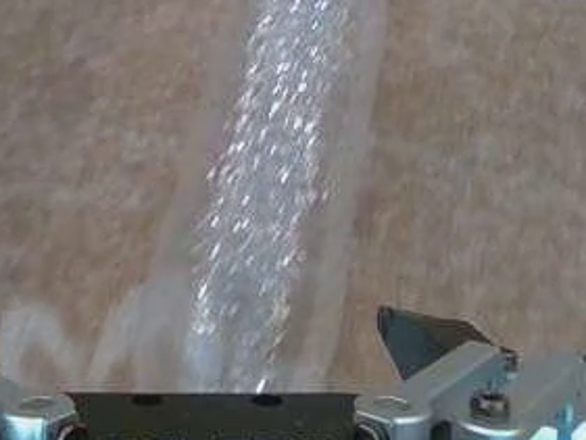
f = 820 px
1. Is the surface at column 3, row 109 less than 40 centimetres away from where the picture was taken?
Yes
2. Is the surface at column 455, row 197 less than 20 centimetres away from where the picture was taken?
No
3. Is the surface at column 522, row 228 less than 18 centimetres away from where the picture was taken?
No
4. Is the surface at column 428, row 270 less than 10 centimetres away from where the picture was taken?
No
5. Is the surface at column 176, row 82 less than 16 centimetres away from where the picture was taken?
No
